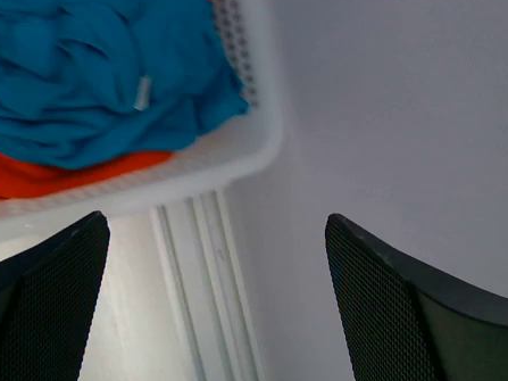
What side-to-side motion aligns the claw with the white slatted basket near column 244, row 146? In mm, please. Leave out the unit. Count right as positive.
+21
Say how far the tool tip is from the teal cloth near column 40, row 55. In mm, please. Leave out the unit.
226
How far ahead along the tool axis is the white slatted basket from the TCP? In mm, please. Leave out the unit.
164
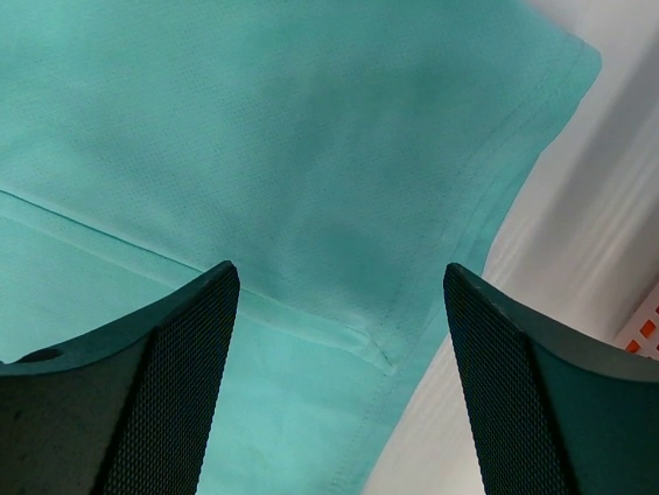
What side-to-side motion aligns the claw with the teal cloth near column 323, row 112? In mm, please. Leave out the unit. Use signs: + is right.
-6
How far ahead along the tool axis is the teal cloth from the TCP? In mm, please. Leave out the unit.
56
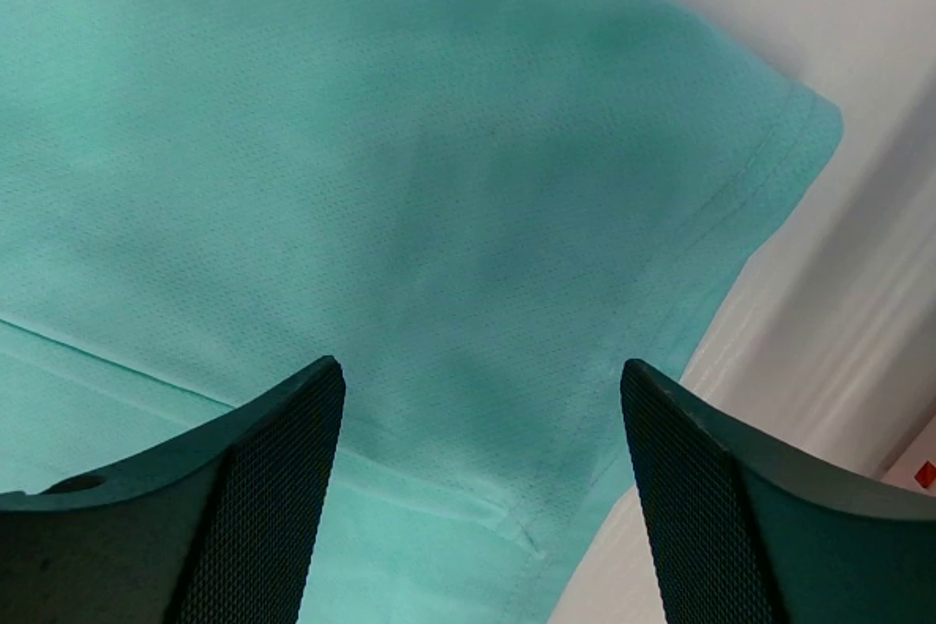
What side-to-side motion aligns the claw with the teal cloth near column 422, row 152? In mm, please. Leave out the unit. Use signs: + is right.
-15
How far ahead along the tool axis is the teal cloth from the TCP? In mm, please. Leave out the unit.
45
